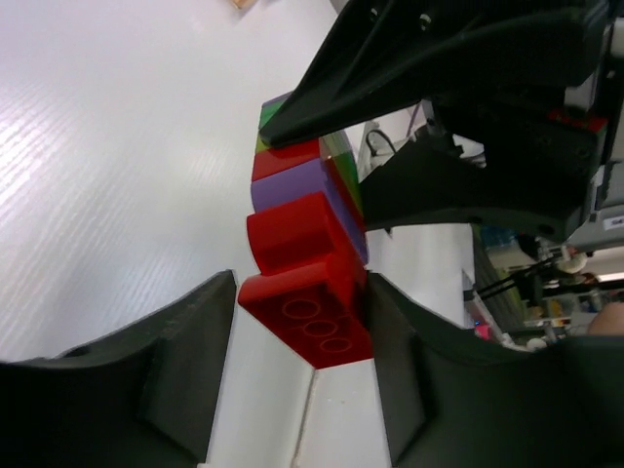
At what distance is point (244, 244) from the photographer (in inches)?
15.04

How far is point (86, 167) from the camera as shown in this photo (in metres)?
0.271

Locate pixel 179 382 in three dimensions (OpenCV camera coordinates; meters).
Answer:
(-0.032, 0.035, 0.091)

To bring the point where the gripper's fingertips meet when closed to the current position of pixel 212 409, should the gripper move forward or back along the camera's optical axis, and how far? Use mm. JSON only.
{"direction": "back", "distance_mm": 30}

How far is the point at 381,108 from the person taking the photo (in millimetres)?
146

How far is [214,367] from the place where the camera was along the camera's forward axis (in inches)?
4.81

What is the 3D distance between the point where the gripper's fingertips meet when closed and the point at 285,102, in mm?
79

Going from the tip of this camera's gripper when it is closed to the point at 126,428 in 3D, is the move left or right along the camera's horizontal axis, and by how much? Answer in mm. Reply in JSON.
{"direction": "left", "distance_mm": 26}

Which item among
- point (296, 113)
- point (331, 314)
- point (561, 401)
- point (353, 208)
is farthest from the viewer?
point (353, 208)

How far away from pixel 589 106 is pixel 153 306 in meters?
0.288

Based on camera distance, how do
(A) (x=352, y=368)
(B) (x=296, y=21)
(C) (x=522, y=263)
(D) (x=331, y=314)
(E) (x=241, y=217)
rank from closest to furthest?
(D) (x=331, y=314) → (E) (x=241, y=217) → (A) (x=352, y=368) → (B) (x=296, y=21) → (C) (x=522, y=263)

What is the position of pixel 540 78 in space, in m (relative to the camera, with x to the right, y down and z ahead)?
(0.069, -0.048, 0.116)

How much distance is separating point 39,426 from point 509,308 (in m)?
5.018

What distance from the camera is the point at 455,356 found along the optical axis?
6.6 cm

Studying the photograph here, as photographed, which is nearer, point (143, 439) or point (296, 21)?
point (143, 439)

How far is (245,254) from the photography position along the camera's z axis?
1.247ft

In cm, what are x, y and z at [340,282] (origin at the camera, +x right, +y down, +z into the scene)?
(0.9, 1.7, 13.3)

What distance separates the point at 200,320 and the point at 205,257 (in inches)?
9.48

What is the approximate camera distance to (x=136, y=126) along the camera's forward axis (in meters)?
0.311

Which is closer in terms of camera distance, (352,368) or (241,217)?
(241,217)

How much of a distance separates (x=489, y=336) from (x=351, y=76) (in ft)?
3.401

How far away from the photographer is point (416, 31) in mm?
151

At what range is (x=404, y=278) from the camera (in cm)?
67.8

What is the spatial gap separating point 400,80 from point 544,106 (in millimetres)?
64

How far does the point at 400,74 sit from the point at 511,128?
2.49 inches

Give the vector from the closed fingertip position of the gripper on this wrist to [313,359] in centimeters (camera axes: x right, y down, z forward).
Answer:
(0.6, 3.2, 0.6)
